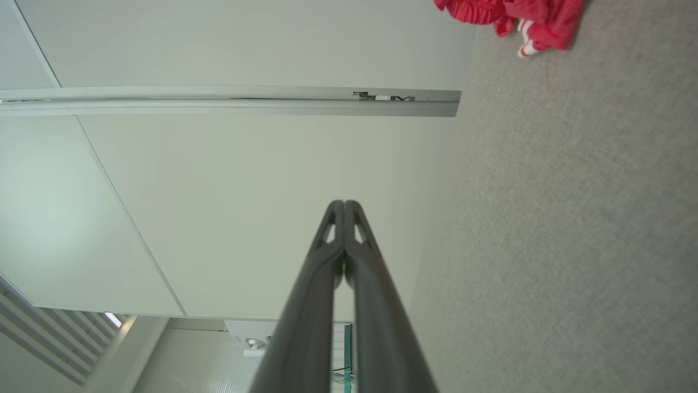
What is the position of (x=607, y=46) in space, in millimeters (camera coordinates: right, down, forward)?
(143, -80, 140)

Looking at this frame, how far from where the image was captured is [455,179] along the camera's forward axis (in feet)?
1.168

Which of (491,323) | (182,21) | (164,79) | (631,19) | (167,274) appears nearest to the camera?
(631,19)

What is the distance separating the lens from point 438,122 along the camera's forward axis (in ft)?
2.255

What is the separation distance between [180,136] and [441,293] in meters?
0.740

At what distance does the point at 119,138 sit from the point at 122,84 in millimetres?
164

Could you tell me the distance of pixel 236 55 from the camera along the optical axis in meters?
0.606

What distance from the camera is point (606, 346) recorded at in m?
0.139

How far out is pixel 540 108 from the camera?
0.193 meters

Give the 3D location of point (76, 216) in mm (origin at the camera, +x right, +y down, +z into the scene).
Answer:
(-926, 81, 876)

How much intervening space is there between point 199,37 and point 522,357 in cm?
76.4

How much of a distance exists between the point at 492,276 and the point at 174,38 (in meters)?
0.750

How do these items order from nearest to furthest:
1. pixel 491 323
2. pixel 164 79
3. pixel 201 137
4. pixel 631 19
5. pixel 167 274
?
1. pixel 631 19
2. pixel 491 323
3. pixel 164 79
4. pixel 201 137
5. pixel 167 274

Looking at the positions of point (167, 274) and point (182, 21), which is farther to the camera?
point (167, 274)

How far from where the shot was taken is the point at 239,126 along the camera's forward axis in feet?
2.300

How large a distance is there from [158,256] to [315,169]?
71.7 centimetres

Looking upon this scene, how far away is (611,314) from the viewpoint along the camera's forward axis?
137 mm

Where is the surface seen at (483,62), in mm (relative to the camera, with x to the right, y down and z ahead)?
(149, -143, 291)

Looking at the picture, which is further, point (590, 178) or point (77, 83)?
point (77, 83)

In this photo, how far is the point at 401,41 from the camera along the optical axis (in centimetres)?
58.5

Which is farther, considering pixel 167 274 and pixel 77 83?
pixel 167 274

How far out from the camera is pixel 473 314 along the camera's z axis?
28.7 centimetres

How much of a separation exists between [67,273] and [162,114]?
93.4 cm
